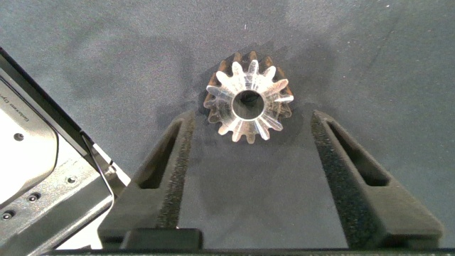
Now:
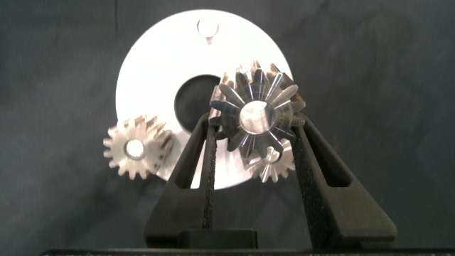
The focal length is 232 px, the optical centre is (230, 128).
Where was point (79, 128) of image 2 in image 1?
out of view
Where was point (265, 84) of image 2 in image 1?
moved
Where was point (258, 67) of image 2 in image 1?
moved
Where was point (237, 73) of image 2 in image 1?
moved
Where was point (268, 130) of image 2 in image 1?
moved
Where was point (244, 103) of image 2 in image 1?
moved
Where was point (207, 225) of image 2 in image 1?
on the gripper
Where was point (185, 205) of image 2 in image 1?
on the gripper
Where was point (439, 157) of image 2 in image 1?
out of view
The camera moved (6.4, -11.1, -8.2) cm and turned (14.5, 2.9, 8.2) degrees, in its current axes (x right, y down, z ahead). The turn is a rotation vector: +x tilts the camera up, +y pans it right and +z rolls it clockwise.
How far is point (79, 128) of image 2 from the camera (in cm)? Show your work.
Match in image 1: out of view, so can't triangulate
Depth ≈ 18.5 cm
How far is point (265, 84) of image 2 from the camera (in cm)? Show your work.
Match in image 1: it moved, so can't triangulate
Depth ≈ 9.8 cm
